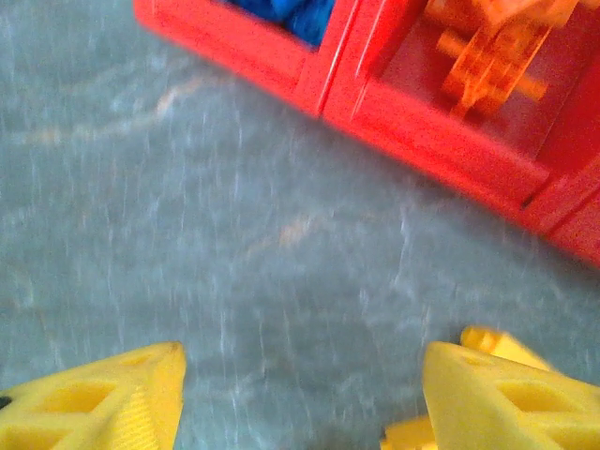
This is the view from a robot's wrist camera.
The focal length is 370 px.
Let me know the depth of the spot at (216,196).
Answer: Somewhere near 212 mm.
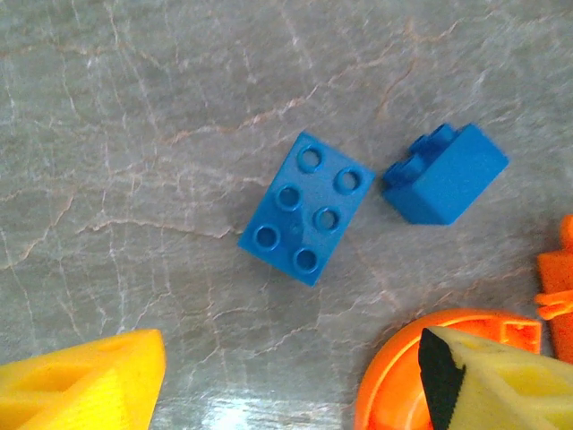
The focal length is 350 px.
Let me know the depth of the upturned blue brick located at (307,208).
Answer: Somewhere near 125 mm.
